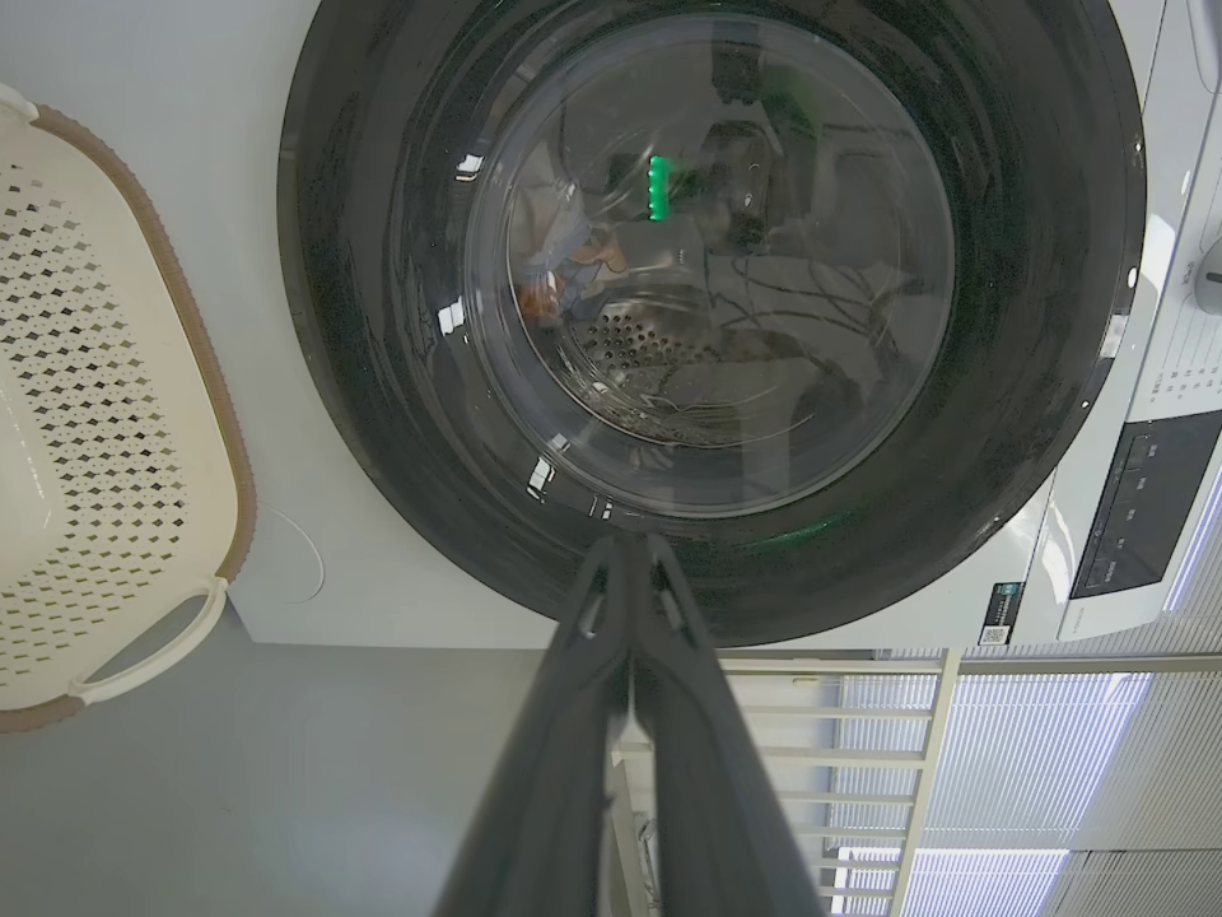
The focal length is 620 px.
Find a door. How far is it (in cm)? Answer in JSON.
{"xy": [368, 383], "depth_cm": 36.1}
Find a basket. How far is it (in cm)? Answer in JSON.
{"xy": [89, 420], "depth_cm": 39.4}
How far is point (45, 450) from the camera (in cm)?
39.3
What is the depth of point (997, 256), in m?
0.32
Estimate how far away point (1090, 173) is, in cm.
27.9
